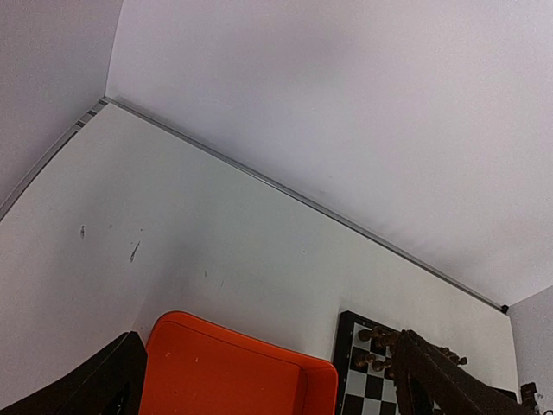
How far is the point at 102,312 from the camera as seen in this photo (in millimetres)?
241

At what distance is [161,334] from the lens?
25.5cm

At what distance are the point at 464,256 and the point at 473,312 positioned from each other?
0.499 ft

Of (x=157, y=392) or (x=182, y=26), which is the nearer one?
(x=157, y=392)

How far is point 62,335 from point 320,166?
0.398 metres

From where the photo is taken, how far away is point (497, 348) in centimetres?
51.4

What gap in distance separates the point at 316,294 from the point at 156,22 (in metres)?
0.413

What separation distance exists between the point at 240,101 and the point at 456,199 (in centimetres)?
38.1

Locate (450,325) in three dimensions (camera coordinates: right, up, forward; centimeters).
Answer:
(36.0, -24.2, 47.0)

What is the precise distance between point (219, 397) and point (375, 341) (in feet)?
0.724

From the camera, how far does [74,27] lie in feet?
0.769

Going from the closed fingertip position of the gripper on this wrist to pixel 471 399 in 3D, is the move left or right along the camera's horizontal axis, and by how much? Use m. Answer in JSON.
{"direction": "right", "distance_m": 0.049}

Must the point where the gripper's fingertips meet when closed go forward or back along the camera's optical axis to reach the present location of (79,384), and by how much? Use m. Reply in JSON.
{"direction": "back", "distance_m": 0.037}

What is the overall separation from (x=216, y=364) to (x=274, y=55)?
0.352 m

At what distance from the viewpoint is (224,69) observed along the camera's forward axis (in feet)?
1.153

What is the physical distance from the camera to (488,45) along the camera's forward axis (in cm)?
24.8

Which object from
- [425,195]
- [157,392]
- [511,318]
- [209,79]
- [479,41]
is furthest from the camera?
[511,318]

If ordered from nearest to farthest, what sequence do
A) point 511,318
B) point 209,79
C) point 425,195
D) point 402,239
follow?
point 209,79 < point 425,195 < point 402,239 < point 511,318

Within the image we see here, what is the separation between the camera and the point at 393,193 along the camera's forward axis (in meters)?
0.447

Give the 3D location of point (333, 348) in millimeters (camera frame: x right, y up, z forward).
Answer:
(83, -186, 337)

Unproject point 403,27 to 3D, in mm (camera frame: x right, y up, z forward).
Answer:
(153, 198, 267)

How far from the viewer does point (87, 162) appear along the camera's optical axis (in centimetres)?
31.9

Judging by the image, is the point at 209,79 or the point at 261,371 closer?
the point at 261,371

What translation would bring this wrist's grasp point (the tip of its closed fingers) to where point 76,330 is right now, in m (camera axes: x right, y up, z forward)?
(-0.180, -0.067, 0.125)

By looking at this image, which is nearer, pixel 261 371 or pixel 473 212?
pixel 261 371

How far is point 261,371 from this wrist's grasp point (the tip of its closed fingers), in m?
0.225

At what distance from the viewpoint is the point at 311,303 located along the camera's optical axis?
14.23 inches
